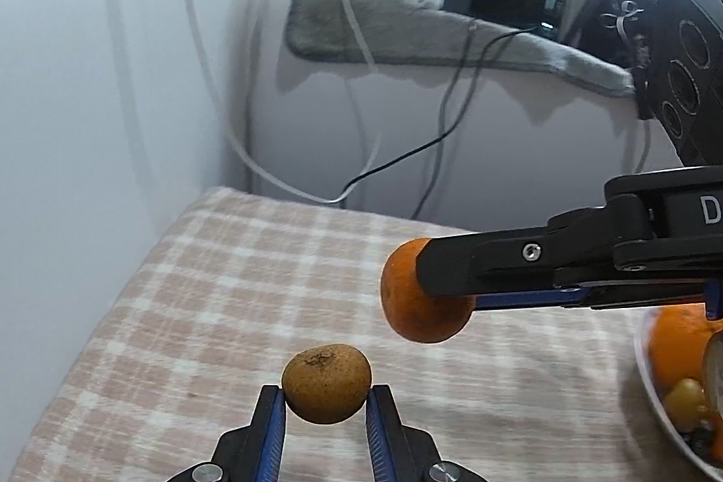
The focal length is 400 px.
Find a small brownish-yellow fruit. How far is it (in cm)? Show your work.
Position in the image: (324, 380)
Edge pixels: (285, 395), (371, 373)
Span in pixels = √((371 − 285)² + (395 − 373)²) = 89 px
Physical span ≈ 2.7 cm
Depth = focal length × physical span ÷ span in pixels = 400 × 2.7 ÷ 89 = 12.1 cm
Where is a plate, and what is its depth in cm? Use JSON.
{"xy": [644, 329], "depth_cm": 23.4}
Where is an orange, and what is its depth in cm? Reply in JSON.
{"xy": [423, 318], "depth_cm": 13.7}
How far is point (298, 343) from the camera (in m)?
0.247
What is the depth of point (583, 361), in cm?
25.1
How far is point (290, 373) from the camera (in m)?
0.122
